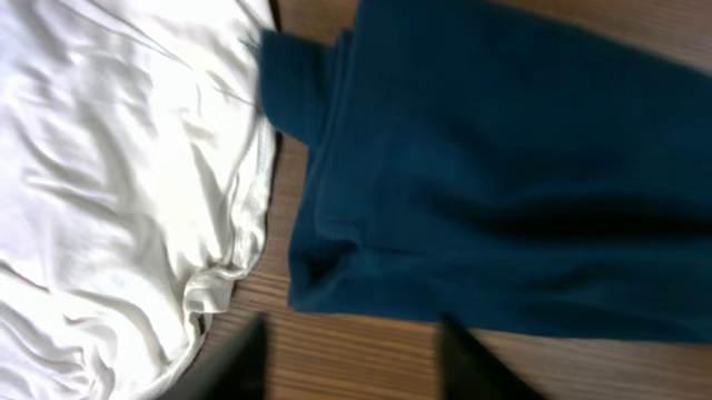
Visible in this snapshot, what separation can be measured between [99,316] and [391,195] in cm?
15.9

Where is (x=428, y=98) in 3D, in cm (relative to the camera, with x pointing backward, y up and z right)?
(-15.8, 4.5, 3.2)

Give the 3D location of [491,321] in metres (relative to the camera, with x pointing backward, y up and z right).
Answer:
(-0.236, -0.080, 0.089)

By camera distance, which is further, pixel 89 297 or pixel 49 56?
pixel 89 297

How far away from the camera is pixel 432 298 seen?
0.217m

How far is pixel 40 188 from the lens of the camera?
153 millimetres

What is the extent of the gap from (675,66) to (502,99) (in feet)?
0.289

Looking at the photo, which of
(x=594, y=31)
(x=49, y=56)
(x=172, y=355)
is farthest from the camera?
(x=172, y=355)

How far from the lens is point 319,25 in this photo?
15.9 centimetres

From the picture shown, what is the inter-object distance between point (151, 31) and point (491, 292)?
21.7cm

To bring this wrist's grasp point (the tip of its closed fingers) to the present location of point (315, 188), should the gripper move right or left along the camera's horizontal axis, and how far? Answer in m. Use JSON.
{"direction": "left", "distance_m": 0.019}

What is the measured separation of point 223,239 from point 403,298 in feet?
0.355

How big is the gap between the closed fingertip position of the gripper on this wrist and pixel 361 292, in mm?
117

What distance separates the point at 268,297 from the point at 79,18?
0.543 feet

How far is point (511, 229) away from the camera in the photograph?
188mm

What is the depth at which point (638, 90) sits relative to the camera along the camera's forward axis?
0.164m

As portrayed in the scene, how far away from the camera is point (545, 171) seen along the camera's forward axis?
0.582ft

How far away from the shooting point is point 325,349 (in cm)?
24.7

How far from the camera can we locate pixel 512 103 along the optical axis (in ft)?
0.536

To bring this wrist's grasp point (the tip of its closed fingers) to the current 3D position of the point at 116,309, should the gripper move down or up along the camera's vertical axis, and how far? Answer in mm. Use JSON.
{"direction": "down", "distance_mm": 21}

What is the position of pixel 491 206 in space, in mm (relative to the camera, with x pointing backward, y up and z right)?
(-182, -3, 68)

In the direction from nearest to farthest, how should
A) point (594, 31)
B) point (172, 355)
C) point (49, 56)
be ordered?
point (49, 56), point (594, 31), point (172, 355)

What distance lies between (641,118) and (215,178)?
205 mm

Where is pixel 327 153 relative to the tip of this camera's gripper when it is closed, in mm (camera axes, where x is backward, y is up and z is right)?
(-69, 55, -12)

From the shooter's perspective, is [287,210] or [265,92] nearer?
[265,92]

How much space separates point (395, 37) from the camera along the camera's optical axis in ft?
0.487

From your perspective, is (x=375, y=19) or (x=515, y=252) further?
(x=515, y=252)
